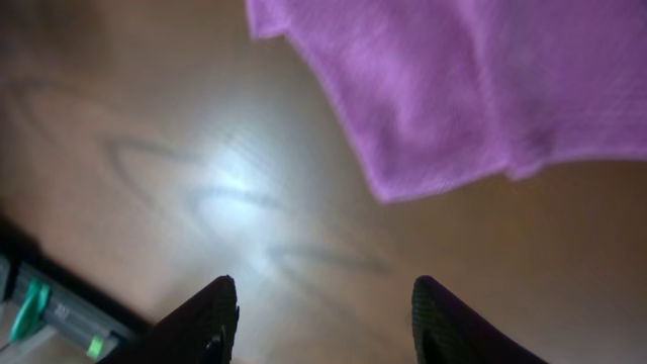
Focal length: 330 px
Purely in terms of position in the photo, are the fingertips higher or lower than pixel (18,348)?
Higher.
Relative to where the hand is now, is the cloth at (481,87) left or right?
Right.
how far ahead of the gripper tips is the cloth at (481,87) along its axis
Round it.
17 cm.
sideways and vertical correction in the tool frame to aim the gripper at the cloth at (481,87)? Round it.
Right by 12 cm, then up by 3 cm.
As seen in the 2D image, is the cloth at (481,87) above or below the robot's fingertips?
Above.
